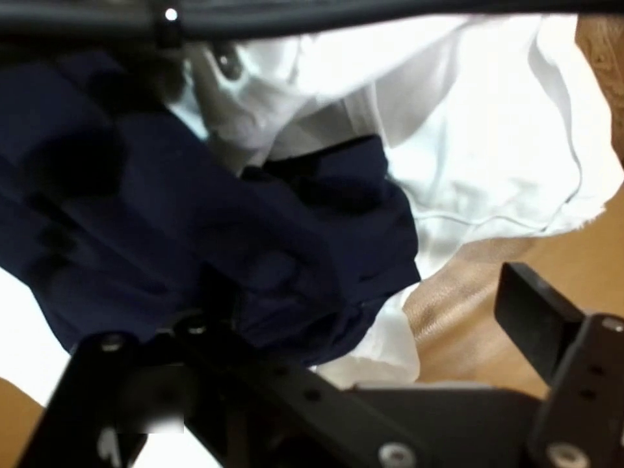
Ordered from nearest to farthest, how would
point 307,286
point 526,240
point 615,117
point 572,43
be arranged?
1. point 307,286
2. point 572,43
3. point 526,240
4. point 615,117

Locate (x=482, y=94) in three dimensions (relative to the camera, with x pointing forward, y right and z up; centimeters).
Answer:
(22.6, 7.8, 6.4)

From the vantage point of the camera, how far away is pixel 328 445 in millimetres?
72

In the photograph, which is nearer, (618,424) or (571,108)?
(618,424)

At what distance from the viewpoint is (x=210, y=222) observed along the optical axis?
14.3cm

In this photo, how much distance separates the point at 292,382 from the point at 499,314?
0.332ft

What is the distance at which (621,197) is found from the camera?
13.81 inches

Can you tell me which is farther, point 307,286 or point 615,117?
point 615,117

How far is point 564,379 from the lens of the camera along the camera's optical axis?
92 millimetres

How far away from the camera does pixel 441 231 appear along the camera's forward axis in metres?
0.245

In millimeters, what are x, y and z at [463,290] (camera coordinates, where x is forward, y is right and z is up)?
(314, 97, -37)

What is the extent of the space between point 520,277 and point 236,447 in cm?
10.0

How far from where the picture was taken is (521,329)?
14.9 centimetres

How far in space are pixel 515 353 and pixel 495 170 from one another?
0.600ft

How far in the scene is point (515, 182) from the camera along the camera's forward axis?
220 millimetres

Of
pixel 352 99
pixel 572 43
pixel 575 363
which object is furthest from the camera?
pixel 572 43

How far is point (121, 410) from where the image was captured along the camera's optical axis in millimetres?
96

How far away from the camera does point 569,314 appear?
5.13 inches

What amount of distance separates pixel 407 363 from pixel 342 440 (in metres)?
0.195

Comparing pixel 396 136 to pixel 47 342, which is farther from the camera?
pixel 47 342

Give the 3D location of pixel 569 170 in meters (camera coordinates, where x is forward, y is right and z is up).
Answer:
(0.220, 0.114, 0.028)

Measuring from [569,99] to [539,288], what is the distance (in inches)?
4.92

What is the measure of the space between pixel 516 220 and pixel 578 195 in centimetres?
2.7
